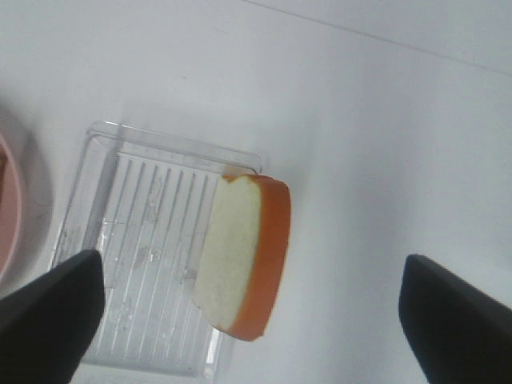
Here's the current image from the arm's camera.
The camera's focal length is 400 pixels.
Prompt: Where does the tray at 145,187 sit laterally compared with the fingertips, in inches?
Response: left: 3.5 in

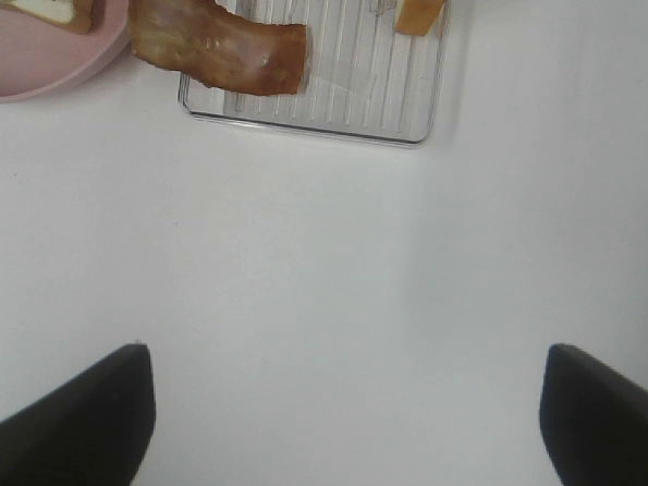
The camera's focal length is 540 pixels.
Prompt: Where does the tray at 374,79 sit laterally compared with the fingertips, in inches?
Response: right: 0.8 in

